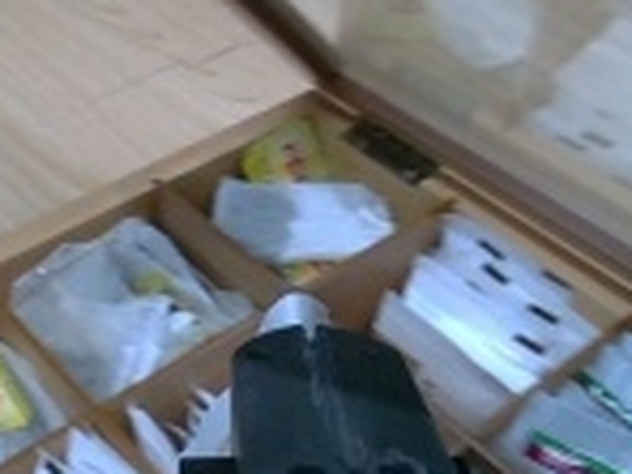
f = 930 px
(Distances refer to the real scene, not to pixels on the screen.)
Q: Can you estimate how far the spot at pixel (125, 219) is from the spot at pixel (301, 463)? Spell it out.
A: Twenty-three centimetres
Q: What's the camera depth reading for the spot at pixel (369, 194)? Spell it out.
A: Thirty-three centimetres
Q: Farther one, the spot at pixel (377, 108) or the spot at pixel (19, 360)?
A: The spot at pixel (377, 108)
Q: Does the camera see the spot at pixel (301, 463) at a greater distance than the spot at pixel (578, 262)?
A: No
